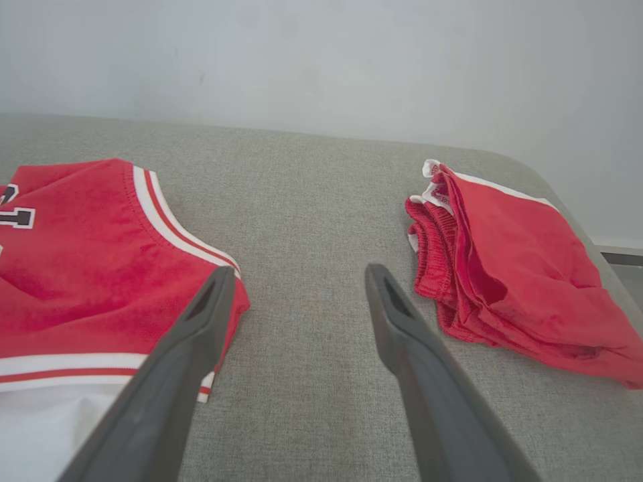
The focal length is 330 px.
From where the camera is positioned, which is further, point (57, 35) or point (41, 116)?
point (57, 35)

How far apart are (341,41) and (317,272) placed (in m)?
0.37

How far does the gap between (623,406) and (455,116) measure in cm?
45.2

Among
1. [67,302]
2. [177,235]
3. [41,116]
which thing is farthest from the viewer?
[41,116]

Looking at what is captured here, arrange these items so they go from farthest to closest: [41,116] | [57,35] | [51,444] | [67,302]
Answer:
[57,35]
[41,116]
[67,302]
[51,444]

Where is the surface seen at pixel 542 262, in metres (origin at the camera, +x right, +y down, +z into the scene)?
(0.168, 0.017, 0.250)

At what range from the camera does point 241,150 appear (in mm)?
359

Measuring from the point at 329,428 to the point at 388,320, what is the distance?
0.413 feet

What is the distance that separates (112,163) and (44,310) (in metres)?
0.10

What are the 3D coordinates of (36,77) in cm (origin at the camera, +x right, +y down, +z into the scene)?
(-43.8, -25.3, 49.5)

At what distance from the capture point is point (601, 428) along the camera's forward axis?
0.661 feet

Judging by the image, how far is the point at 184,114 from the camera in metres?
0.54

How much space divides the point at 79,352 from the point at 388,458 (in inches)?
6.79

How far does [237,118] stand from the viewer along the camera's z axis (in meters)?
0.54

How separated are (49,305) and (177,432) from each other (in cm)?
14.8

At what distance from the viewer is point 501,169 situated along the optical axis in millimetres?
427

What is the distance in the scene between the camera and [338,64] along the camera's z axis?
0.49m

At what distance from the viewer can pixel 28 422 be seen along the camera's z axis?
0.443 feet

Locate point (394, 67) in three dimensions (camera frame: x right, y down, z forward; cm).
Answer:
(10.5, -25.0, 49.4)

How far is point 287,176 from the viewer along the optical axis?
33.2 cm

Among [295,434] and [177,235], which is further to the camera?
[177,235]

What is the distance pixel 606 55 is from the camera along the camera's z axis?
0.48 m

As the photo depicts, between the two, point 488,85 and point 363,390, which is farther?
point 488,85
